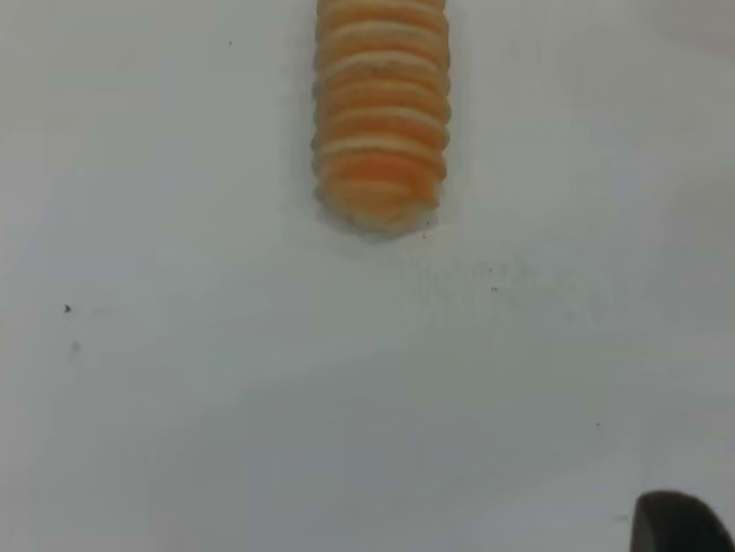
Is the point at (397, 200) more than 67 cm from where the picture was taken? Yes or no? no
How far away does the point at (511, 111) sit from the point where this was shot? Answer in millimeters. around 532 mm
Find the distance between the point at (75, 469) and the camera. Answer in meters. around 0.467 m
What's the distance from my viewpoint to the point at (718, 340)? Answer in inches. around 18.1 in
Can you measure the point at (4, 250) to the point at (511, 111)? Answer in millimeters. around 252 mm
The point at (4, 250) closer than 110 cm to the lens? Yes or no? yes
